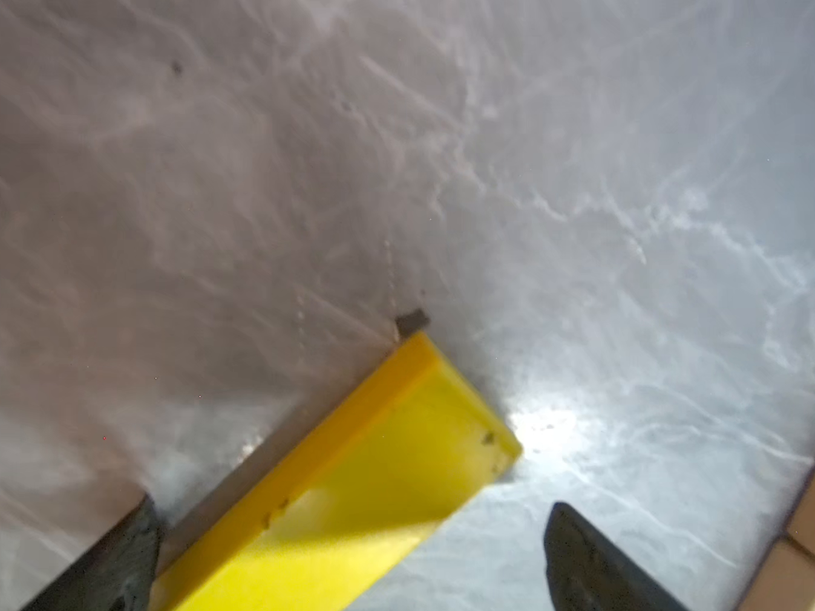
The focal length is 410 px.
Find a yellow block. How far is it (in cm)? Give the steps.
Position in the image: (406, 450)
Endpoints: (266, 476), (367, 589)
Size in the image = sqrt((367 - 266)**2 + (589 - 476)**2) = 152 px
Real size ~ 3.3 cm
Distance from the camera = focal length * real size / size in the image = 410 * 3.3 / 152 = 8.9 cm
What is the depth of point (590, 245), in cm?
8.7
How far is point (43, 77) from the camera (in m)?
0.067
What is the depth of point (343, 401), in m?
0.091
